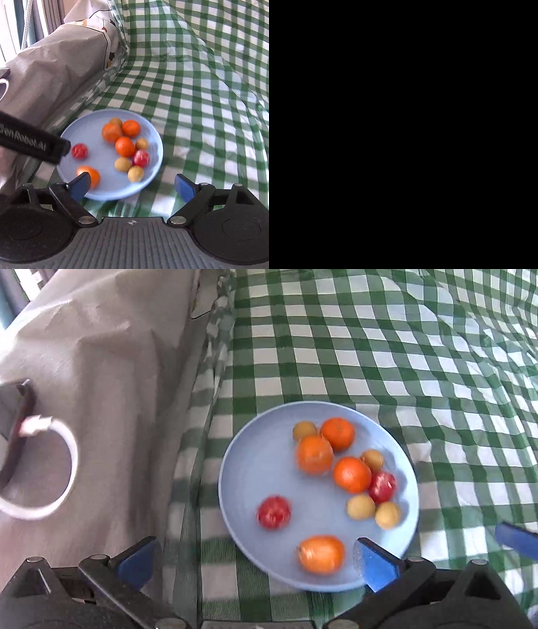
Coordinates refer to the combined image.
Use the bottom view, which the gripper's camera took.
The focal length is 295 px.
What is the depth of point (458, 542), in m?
0.261
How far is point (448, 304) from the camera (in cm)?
40.0
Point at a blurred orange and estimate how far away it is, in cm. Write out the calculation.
Position in the image: (321, 554)
Endpoints: (297, 555), (345, 555)
Size in pixels = 345 - 297 = 48 px
Real size ≈ 4.1 cm
Depth = focal length × real size / size in pixels = 295 × 4.1 / 48 = 25.2 cm
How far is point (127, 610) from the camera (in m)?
0.063
